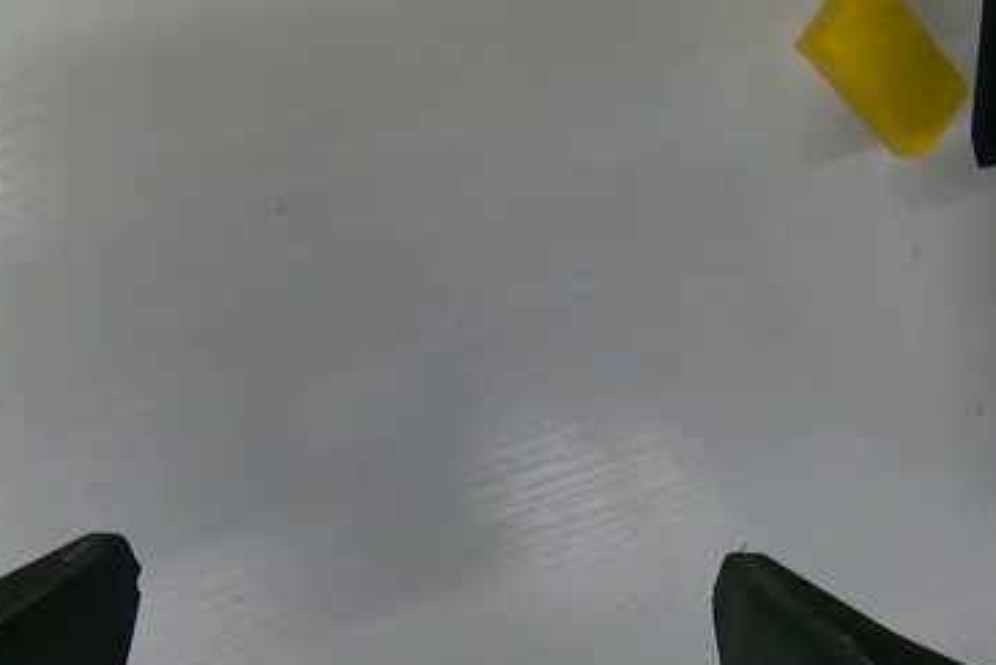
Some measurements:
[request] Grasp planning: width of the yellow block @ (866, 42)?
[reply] 2.8 cm
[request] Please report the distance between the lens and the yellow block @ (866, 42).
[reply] 29.6 cm
